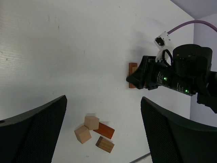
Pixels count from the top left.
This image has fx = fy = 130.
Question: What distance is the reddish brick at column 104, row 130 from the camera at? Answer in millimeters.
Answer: The camera is 391 millimeters from the reddish brick at column 104, row 130.

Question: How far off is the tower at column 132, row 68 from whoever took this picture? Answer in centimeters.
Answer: Depth: 46.4 centimeters.

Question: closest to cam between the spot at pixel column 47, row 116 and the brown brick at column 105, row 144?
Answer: The spot at pixel column 47, row 116, I think.

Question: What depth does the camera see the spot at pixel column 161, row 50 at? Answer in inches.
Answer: 14.4 inches from the camera.

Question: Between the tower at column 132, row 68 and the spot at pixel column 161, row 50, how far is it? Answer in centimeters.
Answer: Best guess: 12.3 centimeters.

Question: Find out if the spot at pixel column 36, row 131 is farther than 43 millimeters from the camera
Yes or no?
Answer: yes

